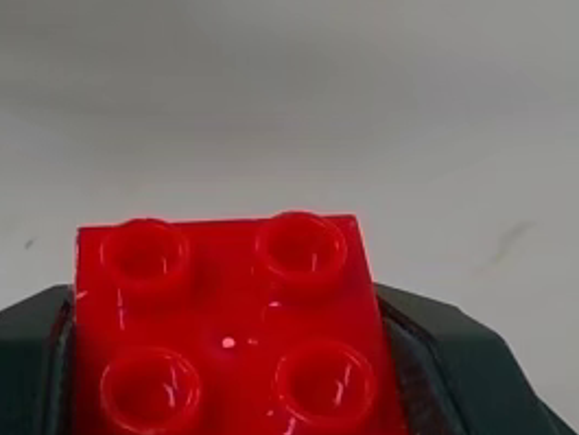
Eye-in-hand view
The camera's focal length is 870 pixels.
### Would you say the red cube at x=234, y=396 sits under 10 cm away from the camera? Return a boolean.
True

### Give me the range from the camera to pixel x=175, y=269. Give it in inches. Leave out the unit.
3.3

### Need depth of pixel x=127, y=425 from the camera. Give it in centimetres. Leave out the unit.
7.3

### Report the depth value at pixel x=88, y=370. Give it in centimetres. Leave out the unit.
7.9

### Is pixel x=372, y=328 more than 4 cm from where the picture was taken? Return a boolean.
True

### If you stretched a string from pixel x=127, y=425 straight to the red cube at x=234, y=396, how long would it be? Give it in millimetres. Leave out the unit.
10

